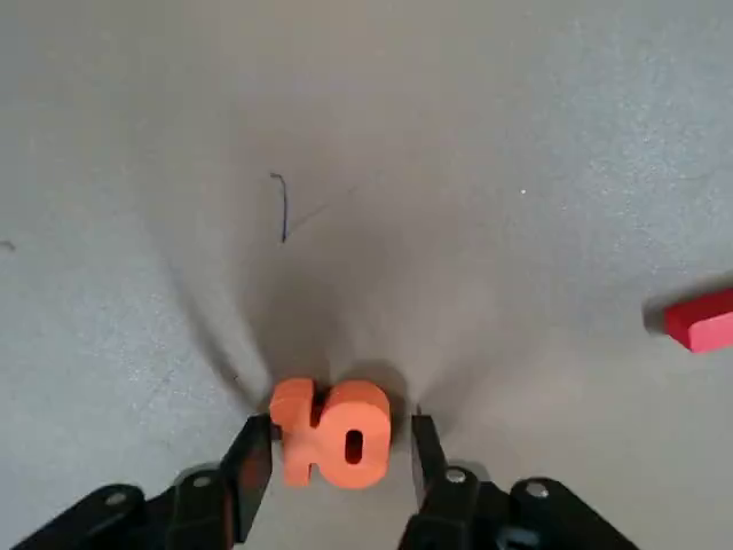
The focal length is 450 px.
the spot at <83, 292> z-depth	14 cm
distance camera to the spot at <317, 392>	15 cm
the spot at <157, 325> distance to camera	14 cm
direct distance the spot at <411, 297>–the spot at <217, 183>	7 cm
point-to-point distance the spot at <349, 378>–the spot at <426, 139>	8 cm
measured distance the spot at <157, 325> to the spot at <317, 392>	6 cm
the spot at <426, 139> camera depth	12 cm
